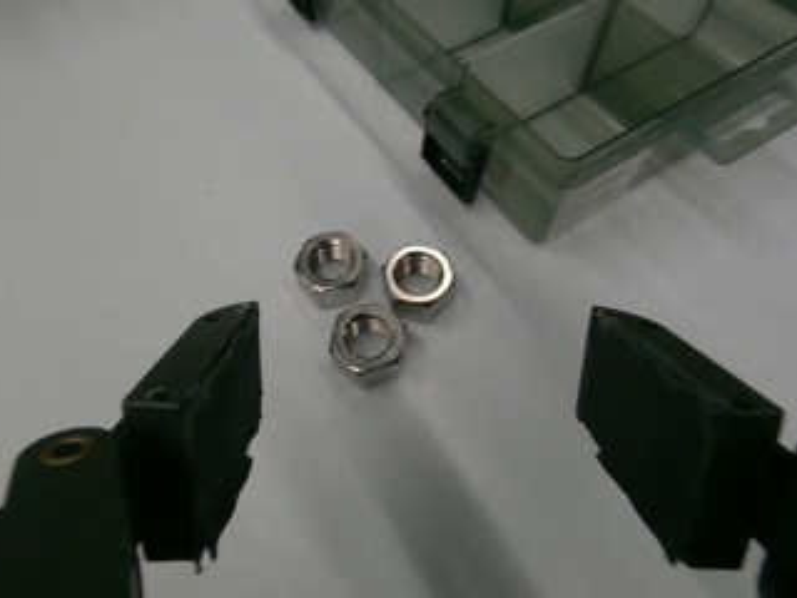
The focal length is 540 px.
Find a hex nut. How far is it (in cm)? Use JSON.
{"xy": [417, 262], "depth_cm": 17.3}
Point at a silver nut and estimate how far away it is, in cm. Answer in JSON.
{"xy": [367, 345], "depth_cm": 16.7}
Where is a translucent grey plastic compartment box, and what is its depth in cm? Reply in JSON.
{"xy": [569, 93], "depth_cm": 20.8}
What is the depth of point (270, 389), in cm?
16.2
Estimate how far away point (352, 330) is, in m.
0.163
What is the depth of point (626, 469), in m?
0.083
